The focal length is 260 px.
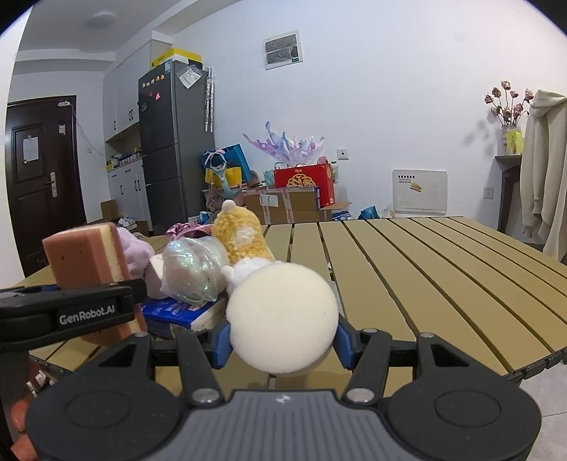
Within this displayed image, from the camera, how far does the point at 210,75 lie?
2.127 m

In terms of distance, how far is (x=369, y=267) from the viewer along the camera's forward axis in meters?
0.341

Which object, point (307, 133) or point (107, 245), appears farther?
point (307, 133)

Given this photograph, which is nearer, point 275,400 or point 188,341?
point 275,400

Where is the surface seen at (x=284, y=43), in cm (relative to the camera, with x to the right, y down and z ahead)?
(-0.5, -186.9, 176.7)

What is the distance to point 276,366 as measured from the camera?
10.7 cm

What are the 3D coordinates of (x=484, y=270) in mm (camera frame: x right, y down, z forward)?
(270, 19, 282)

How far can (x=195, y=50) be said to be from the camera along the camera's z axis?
2097mm

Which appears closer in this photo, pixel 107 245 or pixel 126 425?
pixel 126 425

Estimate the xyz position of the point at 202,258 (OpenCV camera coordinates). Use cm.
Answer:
(-6.7, 0.2, 20.8)

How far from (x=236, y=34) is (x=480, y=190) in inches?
102.33

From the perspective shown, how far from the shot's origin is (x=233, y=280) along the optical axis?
20.6 centimetres

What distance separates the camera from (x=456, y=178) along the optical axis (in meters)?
1.618

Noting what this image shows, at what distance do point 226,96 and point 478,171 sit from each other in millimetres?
2309

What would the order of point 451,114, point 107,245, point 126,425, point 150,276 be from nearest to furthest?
point 126,425 < point 107,245 < point 150,276 < point 451,114

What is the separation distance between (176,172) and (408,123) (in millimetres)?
1906

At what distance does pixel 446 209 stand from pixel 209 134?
2.201 meters

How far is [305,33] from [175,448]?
2.551m

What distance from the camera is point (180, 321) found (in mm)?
203

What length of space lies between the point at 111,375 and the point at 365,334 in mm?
91

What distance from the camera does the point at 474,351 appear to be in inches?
6.18

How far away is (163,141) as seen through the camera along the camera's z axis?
1972 millimetres

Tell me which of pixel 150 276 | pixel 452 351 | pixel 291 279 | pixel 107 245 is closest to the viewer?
pixel 452 351
